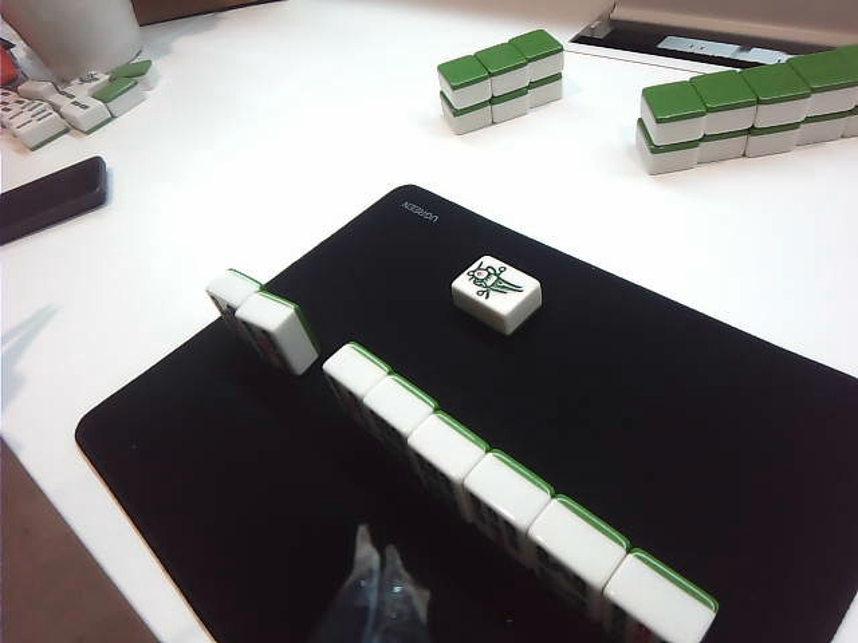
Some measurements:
Prompt: Fingertips: closer than 200 mm to the mahjong tile?
Response: no

Prompt: In the left-right direction, how far is the hand cards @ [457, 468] from the fingers (millimeters)? Tell me briefly.
Response: About 15 mm right.

Prompt: Ignoring left-right and up-down, how far ahead of the fingers along the gripper's pointing direction is the hand cards (millimeters)? Tell me briefly.
Response: Approximately 122 mm.

